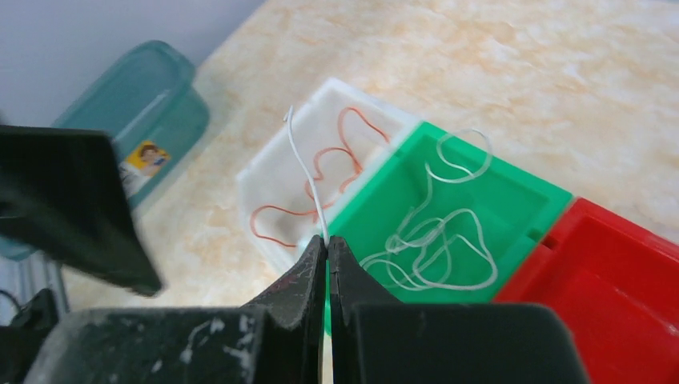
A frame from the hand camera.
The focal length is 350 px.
Give the depth of the surface at (348, 240) relative to the camera.
A. 20.5 inches
B. 11.0 inches
C. 38.3 inches
B
Is it the case that the surface at (303, 60) lies farther from the camera than the surface at (384, 195)?
A. Yes
B. No
A
Work out which of the surface at (88, 49) and the surface at (593, 142) is closer to the camera.
A. the surface at (593, 142)
B. the surface at (88, 49)
A
